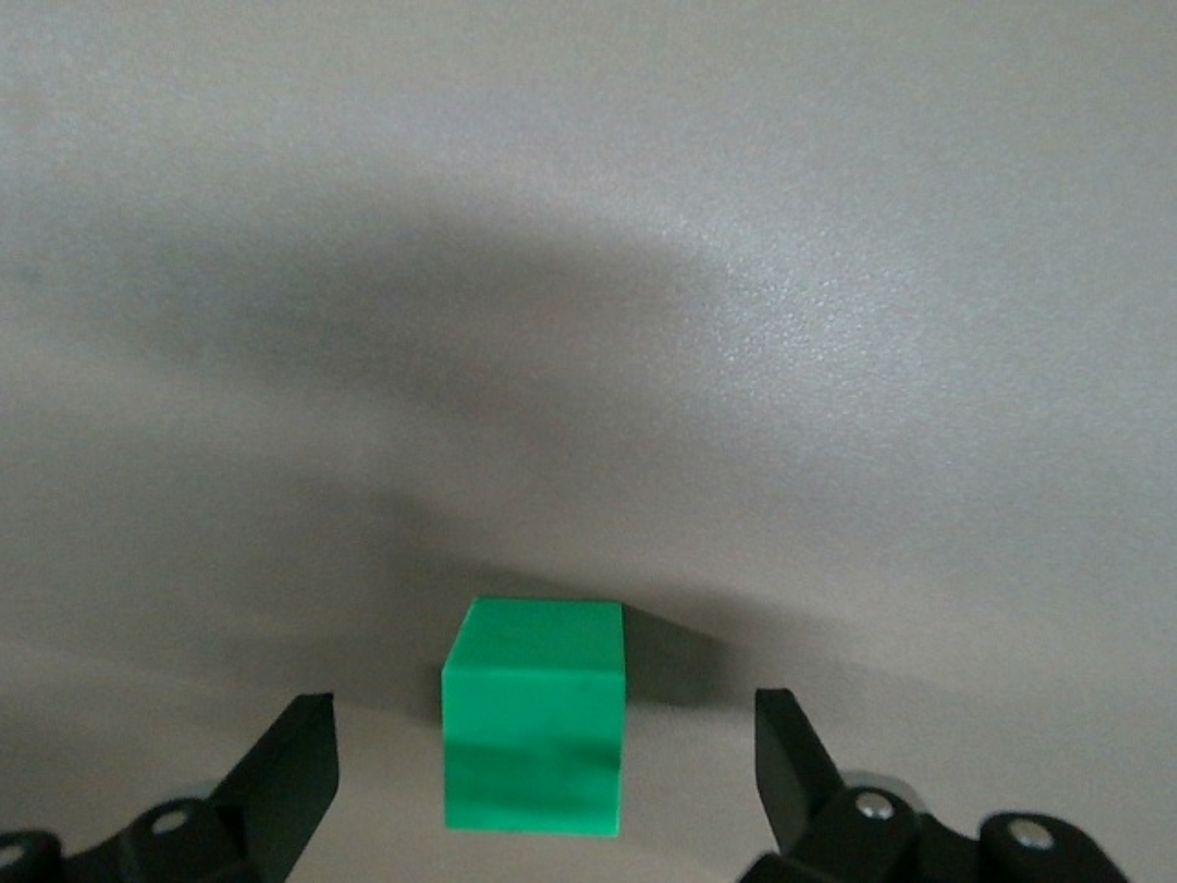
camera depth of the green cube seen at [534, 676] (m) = 0.133
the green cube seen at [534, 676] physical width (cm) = 3.4
